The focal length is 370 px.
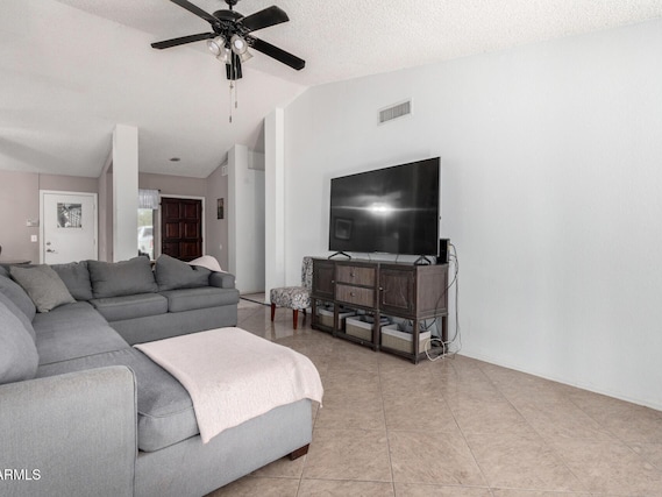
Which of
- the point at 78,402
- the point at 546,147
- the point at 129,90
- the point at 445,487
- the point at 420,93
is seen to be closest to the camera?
the point at 78,402

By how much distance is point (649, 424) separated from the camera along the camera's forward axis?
7.06 feet

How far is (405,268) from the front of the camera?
3.22 meters

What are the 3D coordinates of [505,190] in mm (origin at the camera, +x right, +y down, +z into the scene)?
(1439, -481, 3059)

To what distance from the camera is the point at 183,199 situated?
7916 mm

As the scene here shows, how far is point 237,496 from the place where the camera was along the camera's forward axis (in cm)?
154

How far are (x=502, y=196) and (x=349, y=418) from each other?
2.14 metres

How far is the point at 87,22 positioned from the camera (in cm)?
351

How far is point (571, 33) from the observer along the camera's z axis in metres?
2.67

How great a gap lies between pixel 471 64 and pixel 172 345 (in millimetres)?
3254

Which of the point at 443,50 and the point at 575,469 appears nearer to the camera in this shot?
the point at 575,469

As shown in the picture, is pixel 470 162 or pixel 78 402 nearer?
pixel 78 402

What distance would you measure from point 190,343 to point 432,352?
7.10ft

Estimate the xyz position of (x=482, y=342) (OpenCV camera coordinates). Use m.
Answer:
(1.33, 0.83, 3.26)

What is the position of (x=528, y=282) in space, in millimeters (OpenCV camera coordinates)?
(1564, 266, 2934)

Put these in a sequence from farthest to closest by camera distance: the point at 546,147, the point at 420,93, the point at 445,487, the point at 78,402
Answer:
1. the point at 420,93
2. the point at 546,147
3. the point at 445,487
4. the point at 78,402

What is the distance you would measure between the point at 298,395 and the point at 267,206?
4305 mm

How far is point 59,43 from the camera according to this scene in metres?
3.67

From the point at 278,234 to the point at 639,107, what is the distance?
4262 millimetres

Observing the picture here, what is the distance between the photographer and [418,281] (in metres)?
3.14

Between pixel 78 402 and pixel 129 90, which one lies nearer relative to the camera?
pixel 78 402

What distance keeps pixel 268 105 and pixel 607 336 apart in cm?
493

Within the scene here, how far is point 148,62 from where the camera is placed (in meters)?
4.21
